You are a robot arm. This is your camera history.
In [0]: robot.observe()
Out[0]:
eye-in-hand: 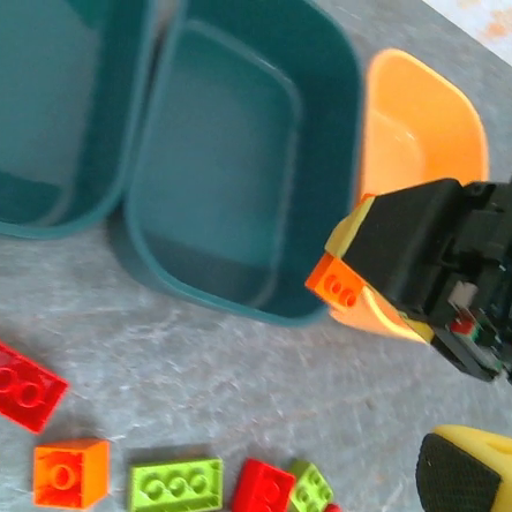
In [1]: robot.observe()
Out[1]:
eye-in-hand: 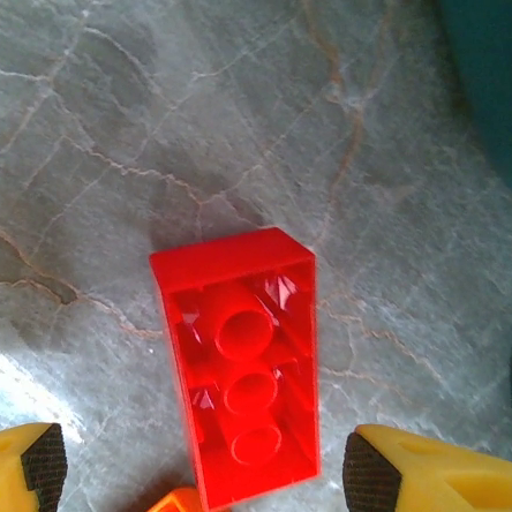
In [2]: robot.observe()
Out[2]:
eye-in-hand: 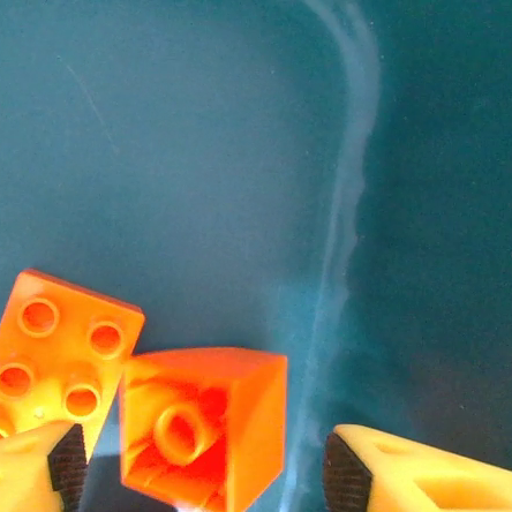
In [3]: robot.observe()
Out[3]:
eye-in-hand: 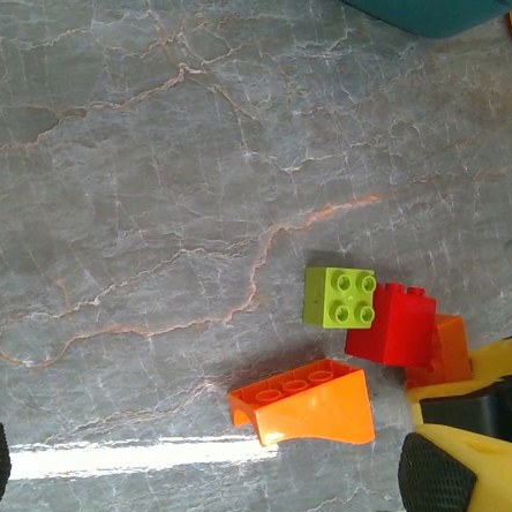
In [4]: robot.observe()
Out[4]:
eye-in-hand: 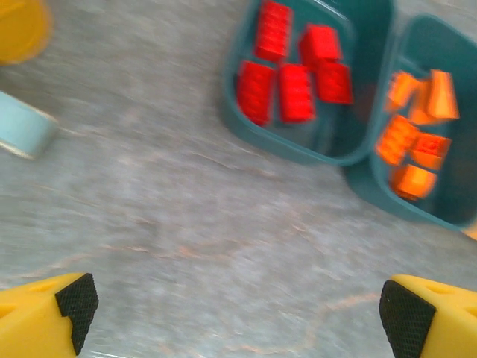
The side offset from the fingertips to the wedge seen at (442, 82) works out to 26.6 centimeters to the right.
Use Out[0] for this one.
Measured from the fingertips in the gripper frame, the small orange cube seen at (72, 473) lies 7.2 centimeters to the left, 13.3 centimeters down and 10.6 centimeters forward.
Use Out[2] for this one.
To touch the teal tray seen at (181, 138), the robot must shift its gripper 0.6 centimeters to the left, 5.3 centimeters up and 5.1 centimeters forward.
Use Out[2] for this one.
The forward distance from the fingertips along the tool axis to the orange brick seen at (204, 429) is 0.8 centimeters.
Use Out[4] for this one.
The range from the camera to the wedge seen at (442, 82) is 38.1 centimeters.
